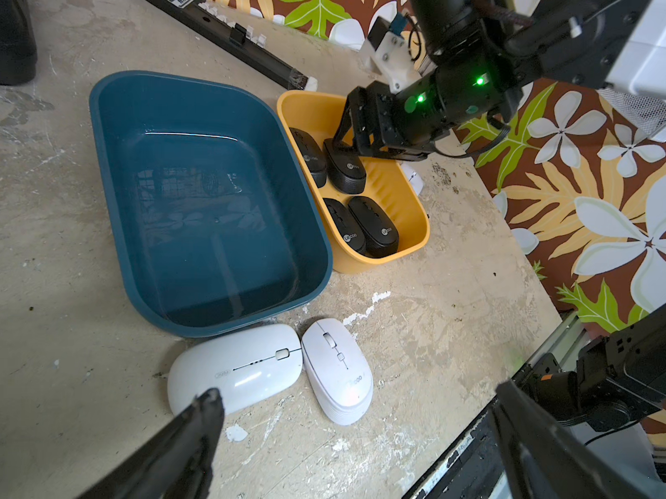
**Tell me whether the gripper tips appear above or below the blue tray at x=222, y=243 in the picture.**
below

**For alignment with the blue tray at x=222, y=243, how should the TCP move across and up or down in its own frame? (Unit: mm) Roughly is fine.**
left 150, down 44

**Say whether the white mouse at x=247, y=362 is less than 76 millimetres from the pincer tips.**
no

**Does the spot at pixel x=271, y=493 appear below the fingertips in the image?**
yes

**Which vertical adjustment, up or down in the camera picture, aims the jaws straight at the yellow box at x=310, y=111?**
up

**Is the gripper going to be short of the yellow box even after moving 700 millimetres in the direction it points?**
no

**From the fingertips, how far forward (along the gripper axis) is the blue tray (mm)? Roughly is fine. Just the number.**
201

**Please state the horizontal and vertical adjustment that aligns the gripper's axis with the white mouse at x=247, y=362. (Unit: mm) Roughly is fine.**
left 99, down 101

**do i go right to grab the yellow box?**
no

